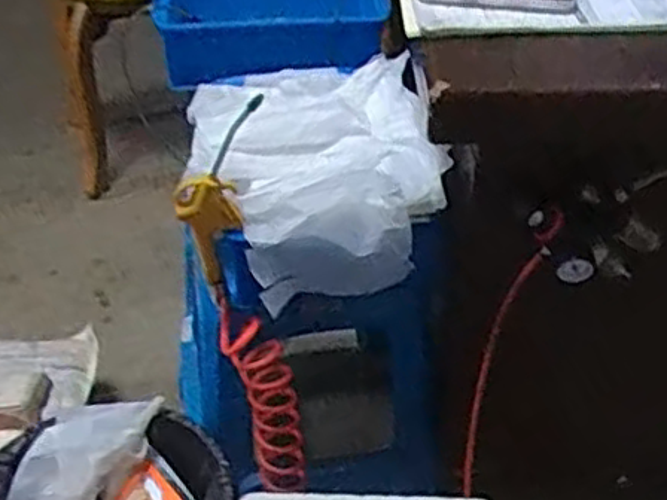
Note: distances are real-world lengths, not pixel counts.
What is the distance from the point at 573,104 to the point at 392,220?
0.229 metres

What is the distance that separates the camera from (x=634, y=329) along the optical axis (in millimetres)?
1018

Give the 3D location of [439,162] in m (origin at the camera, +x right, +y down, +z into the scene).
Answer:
(0.107, -0.088, 0.908)

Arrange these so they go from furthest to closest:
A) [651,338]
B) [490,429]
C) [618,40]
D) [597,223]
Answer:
[490,429]
[651,338]
[597,223]
[618,40]

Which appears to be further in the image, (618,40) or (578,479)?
(578,479)

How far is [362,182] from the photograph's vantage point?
915 mm

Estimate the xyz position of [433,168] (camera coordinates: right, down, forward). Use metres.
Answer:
(0.102, -0.082, 0.911)

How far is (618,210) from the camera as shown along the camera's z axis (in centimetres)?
86.5

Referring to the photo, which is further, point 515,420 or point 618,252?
point 515,420

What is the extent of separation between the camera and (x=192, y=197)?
0.916 m

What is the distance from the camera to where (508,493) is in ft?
3.836

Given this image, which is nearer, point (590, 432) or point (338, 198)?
point (338, 198)

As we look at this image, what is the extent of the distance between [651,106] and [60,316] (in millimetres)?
886

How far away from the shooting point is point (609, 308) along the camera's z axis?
989 mm

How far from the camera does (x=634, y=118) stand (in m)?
0.803

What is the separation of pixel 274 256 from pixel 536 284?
0.281 meters

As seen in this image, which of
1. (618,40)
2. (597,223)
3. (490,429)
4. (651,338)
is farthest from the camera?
(490,429)

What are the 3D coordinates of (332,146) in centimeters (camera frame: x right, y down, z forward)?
(-0.1, -10.3, 89.8)

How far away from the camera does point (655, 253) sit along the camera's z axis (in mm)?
925

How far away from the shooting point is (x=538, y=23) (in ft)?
2.699

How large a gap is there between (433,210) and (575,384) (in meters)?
0.297

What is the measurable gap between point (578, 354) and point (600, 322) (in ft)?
0.193

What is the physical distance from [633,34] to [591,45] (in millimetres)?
40
